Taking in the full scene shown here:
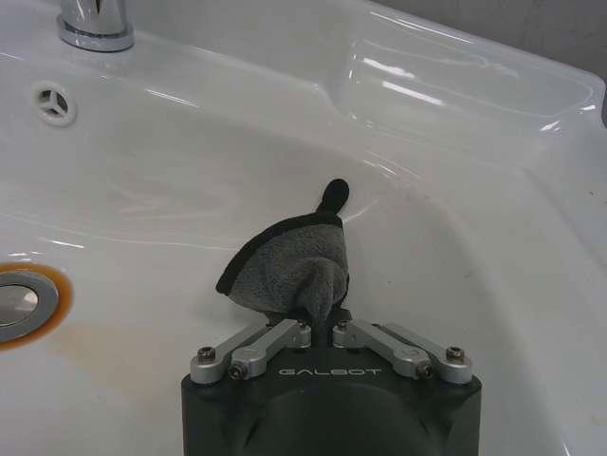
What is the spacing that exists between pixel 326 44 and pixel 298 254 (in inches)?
7.59

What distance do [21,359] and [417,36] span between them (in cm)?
36.0

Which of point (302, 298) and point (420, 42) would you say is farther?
point (420, 42)

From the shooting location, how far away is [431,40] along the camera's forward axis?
0.986 ft

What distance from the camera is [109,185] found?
269mm

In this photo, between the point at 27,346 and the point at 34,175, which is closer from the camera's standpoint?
the point at 27,346

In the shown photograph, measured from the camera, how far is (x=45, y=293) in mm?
243

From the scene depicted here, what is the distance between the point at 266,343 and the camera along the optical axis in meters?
0.138

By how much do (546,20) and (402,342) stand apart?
1.095 ft

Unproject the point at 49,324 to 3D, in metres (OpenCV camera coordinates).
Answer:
(-0.158, 0.059, 0.233)

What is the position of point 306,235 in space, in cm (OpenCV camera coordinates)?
(0.5, 0.2, 20.8)

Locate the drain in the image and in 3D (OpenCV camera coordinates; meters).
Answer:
(19, 299), at (-0.180, 0.044, 0.237)

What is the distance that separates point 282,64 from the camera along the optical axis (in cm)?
30.6

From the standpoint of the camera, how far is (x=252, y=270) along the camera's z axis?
205 millimetres

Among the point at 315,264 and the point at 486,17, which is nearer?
the point at 315,264

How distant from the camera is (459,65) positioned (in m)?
0.308

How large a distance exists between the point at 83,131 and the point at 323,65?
0.190 m

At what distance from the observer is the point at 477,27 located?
1.041ft
